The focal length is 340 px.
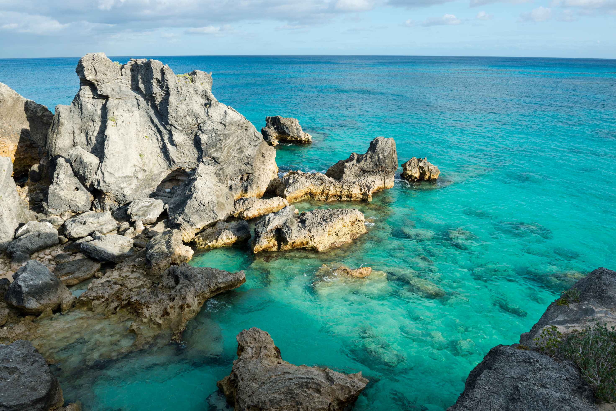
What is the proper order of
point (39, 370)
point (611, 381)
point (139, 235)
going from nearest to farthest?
point (611, 381), point (39, 370), point (139, 235)

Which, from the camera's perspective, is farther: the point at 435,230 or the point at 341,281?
the point at 435,230

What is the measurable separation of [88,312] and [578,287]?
15660 millimetres

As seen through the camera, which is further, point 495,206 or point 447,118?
point 447,118

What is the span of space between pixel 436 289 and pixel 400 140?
25565mm

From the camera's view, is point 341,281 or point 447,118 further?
point 447,118

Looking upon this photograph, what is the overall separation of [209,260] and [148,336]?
5218 mm

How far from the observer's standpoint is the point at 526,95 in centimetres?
6912

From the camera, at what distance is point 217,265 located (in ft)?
51.8

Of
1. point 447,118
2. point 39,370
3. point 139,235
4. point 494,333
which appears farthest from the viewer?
point 447,118

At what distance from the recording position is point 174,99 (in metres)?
19.5

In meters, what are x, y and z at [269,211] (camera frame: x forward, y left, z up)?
(20.34, 2.33, -0.39)

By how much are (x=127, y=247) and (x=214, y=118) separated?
9049 mm

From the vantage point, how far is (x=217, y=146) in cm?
2059

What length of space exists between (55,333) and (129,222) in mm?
7608

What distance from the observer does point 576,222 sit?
21.1 m

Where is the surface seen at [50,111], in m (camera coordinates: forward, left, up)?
(23.12, 17.53, 6.39)

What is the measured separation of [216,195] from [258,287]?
6632mm

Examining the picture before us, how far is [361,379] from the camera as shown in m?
8.87

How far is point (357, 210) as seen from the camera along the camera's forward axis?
1841cm

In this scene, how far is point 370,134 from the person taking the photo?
39781 mm

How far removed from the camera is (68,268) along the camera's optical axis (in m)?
14.4

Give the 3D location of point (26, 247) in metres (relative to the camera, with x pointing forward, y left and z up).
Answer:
(14.88, 12.34, -1.83)
